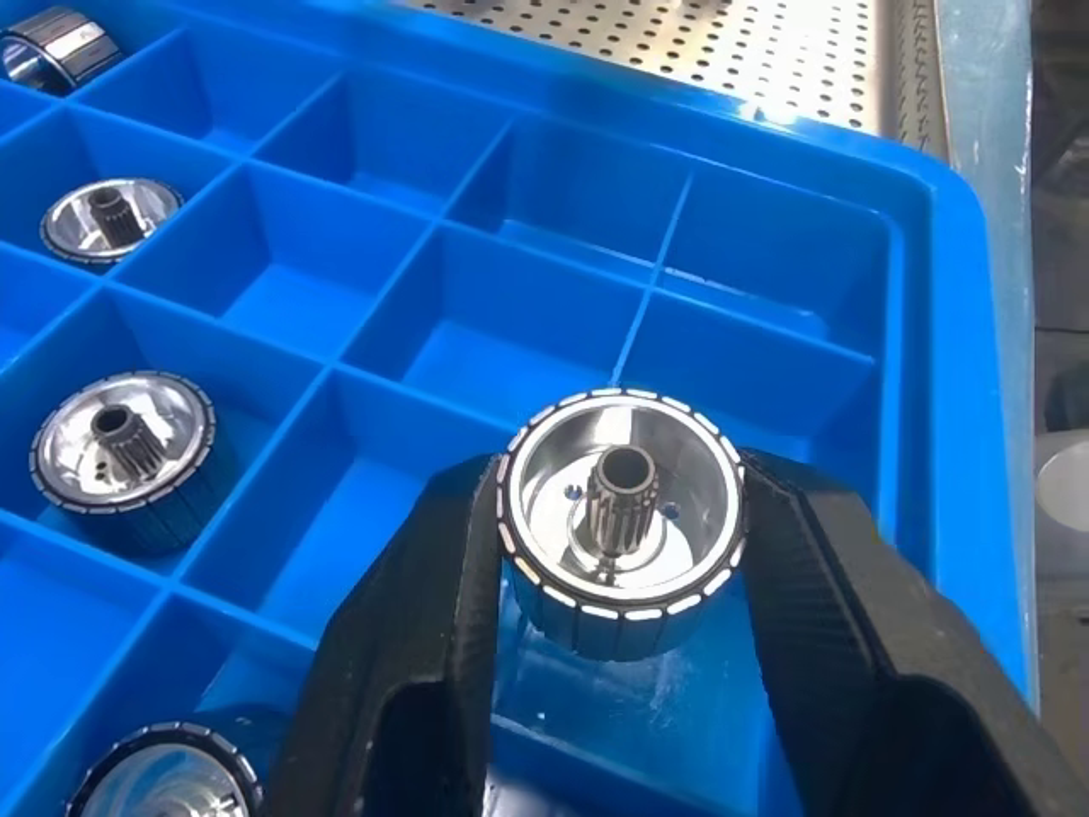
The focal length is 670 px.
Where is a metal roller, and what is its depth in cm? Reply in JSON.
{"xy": [621, 519], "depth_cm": 8.9}
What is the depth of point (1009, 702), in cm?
6.1
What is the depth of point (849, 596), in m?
0.067
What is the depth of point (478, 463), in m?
0.100
